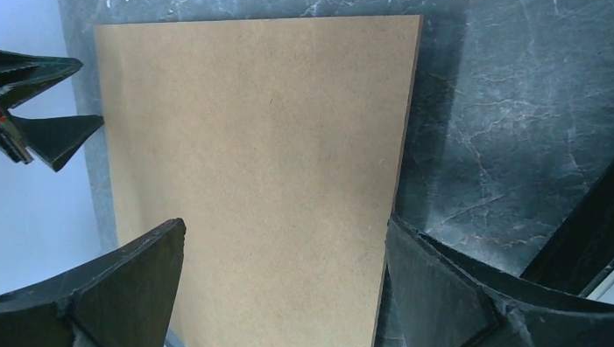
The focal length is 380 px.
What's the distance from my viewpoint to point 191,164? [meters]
Looks like 0.299 metres.
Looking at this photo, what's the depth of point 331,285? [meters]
0.208 metres.
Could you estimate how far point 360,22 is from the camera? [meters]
The camera is 0.166 metres from point 360,22.
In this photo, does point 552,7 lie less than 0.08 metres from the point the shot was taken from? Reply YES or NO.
NO
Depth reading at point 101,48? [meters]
Around 0.397 metres.
